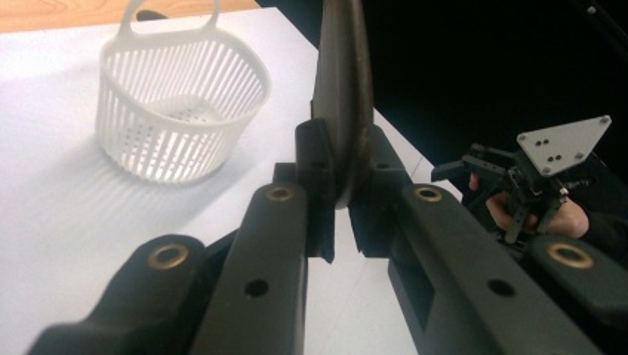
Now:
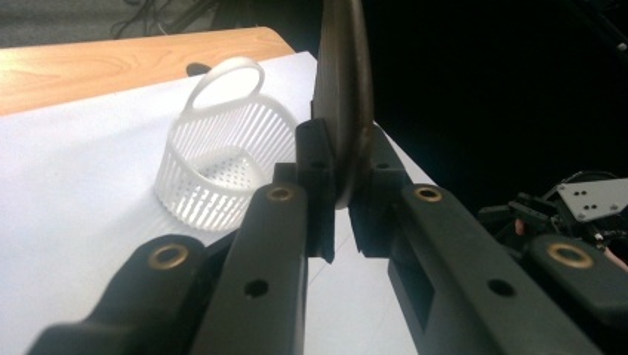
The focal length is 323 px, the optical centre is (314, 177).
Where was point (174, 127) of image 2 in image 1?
[109, 53]
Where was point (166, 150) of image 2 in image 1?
[102, 79]
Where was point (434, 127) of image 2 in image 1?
[409, 97]
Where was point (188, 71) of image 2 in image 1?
[139, 18]
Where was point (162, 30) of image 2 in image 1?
out of view
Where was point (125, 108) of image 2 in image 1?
[58, 47]
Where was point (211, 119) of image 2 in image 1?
[158, 51]
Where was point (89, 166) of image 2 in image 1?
[10, 107]
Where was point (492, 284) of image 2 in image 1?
on the gripper
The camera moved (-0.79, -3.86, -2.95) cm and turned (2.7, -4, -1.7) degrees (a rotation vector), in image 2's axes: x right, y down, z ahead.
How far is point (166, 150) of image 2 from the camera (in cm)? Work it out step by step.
Match in image 1: (102, 79)
Lens distortion: small
Without the rotation = (102, 79) rotated by (-2.7, 4, 1.7) degrees = (138, 93)
Shift in y = 93 − 150 = -57 px
Pixels from centre = 93 − 177 = -84 px
Depth = (focal length × move down − pixels from centre × move ahead) ÷ shift = (323 × (-3.86) − (-84) × (-2.95)) ÷ (-57) = (-1246.78 − 247.8) ÷ (-57) = -1494.58 ÷ (-57) = 26.2 cm
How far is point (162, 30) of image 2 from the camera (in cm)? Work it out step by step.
Match in image 1: out of view, so can't triangulate
Estimated depth ≈ 140.6 cm
